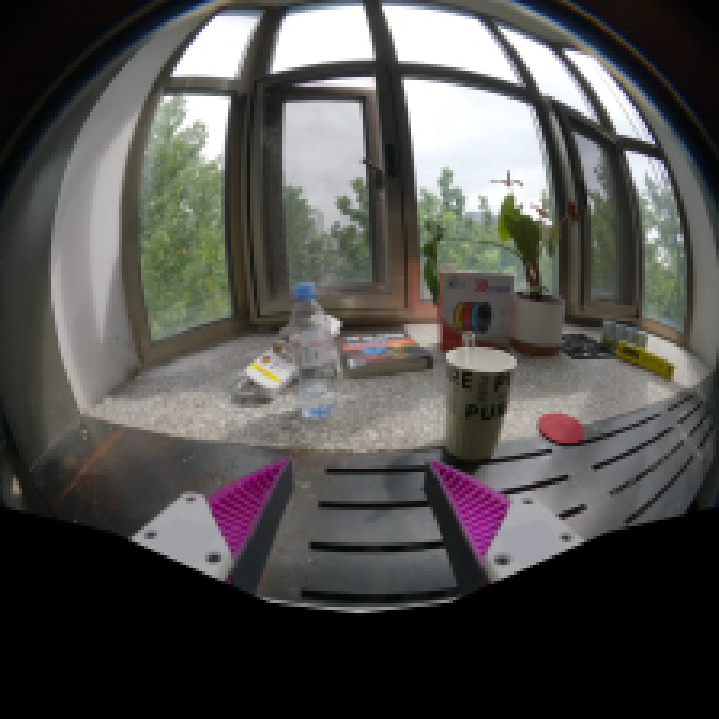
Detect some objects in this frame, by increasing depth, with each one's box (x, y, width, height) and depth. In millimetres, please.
1. white printed cup: [446, 347, 71, 115], 289 mm
2. red round coaster: [539, 414, 45, 32], 354 mm
3. clear plastic water bottle: [289, 282, 48, 138], 408 mm
4. white power strip: [244, 340, 55, 58], 543 mm
5. potted plant: [498, 193, 80, 163], 617 mm
6. potted plant: [420, 218, 26, 87], 636 mm
7. white and red box: [440, 270, 74, 80], 680 mm
8. book: [340, 327, 93, 49], 704 mm

